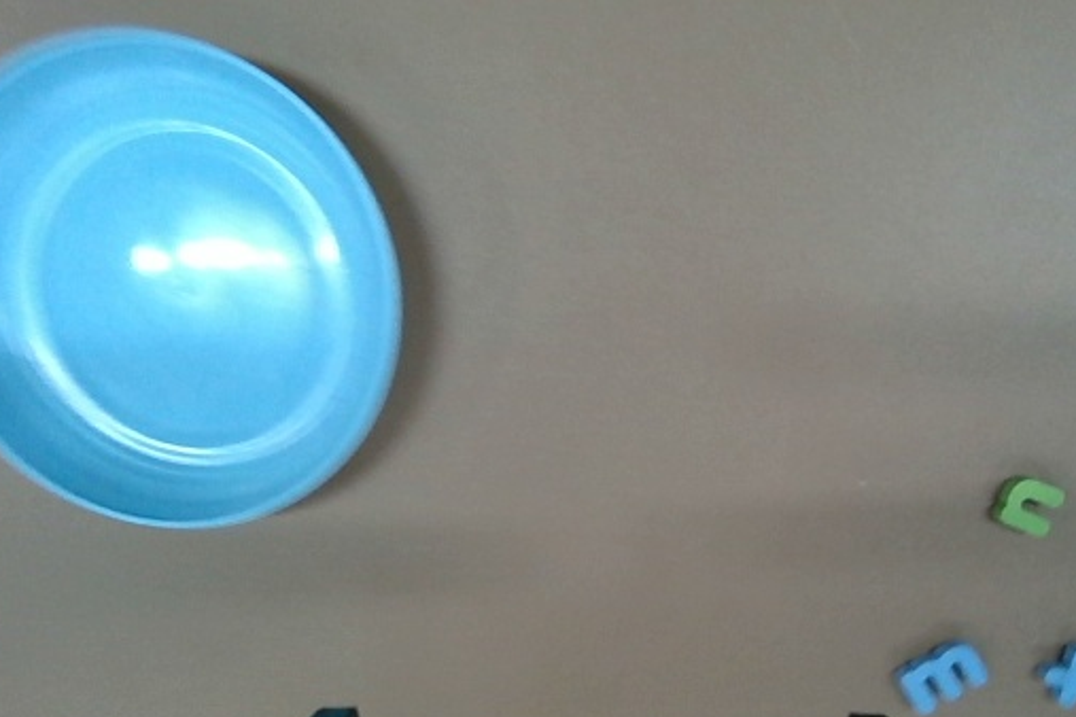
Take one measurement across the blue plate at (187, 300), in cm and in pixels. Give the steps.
Actual span ≈ 19.6 cm
Edge pixels: (184, 39), (184, 527)
Apparent span = 527 - 39 = 488 px
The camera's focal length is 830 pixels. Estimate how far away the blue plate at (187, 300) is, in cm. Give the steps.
Distance = focal length · actual span / apparent span = 830 · 19.6 / 488 = 33.3 cm
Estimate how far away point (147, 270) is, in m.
0.35
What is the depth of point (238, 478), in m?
0.36
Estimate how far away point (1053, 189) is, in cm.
34.7
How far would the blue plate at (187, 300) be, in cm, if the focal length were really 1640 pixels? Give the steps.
Distance = focal length · actual span / apparent span = 1640 · 19.6 / 488 = 65.9 cm
